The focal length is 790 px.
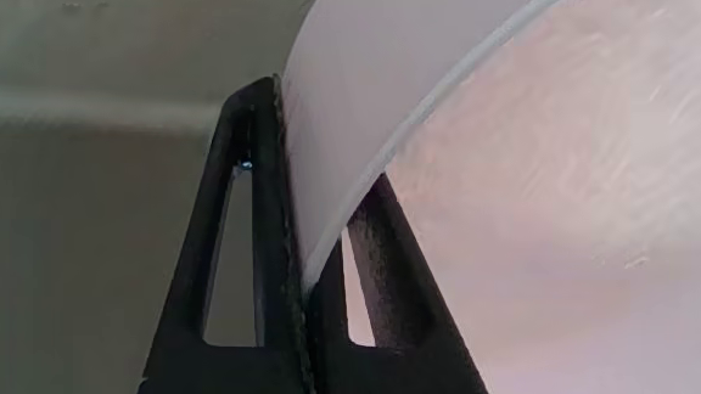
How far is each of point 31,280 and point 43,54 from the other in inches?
4.12

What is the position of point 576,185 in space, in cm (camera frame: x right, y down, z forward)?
(4.7, -0.3, 18.0)

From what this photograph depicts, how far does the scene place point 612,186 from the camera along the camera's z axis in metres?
0.181

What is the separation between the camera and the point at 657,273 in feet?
0.609

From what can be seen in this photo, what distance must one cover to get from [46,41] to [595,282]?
239mm

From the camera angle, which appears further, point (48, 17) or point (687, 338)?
point (48, 17)

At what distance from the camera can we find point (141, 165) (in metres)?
0.330

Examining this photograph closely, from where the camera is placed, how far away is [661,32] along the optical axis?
0.162 metres

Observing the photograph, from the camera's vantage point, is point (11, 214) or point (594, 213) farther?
point (11, 214)

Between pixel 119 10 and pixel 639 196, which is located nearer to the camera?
pixel 639 196

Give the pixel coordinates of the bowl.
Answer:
(640, 181)

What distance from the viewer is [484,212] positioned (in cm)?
17.6

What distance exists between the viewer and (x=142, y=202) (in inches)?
12.40

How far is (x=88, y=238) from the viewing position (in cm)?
29.2

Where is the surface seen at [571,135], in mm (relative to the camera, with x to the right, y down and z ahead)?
(45, -13, 174)

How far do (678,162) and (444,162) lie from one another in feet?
0.164

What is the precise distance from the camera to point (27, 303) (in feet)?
0.864

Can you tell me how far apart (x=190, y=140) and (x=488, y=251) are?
0.203 metres
